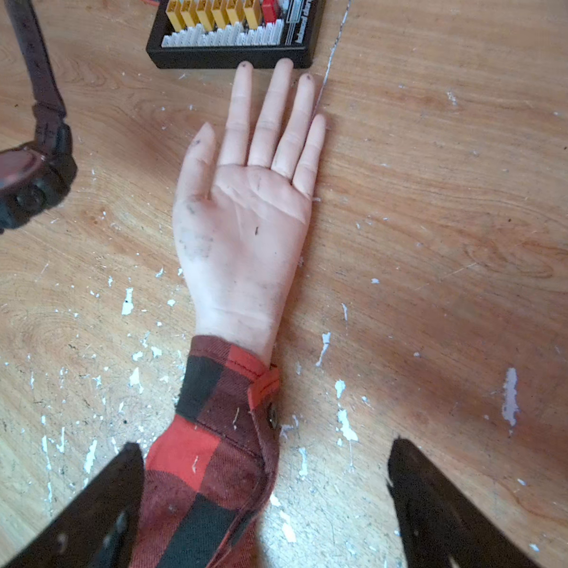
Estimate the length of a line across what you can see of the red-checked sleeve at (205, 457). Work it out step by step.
Physical span ≈ 6.4 cm
Opposite edges: (149, 449), (276, 467)
Span in the image = sqrt((276 - 149)^2 + (467 - 449)^2) = 128 px
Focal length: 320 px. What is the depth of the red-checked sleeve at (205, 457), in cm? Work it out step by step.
Depth = focal length * physical span / span in the image = 320 * 6.4 / 128 = 16.0 cm
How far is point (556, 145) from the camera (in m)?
0.194
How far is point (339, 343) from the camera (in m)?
0.202
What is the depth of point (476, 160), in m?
0.205
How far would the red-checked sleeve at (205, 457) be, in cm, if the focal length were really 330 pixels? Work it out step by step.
Depth = focal length * physical span / span in the image = 330 * 6.4 / 128 = 16.5 cm
